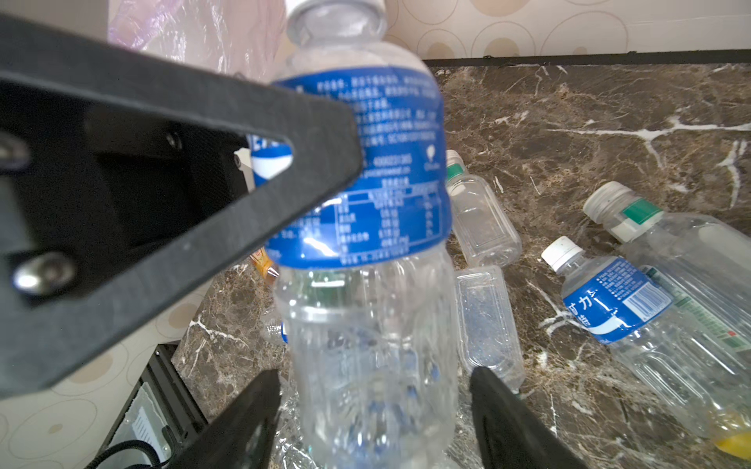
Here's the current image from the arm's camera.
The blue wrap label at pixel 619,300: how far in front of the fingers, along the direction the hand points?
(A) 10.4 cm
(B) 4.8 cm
(A)
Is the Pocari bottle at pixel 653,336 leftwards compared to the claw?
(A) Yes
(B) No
(B)
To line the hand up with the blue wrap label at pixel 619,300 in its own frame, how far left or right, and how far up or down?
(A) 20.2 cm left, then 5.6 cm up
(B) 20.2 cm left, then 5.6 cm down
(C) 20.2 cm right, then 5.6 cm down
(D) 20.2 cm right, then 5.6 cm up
(C)
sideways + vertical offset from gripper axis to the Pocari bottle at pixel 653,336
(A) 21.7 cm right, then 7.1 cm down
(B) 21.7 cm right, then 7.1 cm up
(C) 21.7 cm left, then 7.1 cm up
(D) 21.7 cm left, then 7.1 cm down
(A)
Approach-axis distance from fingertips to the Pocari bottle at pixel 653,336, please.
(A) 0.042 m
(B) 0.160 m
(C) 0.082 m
(C)
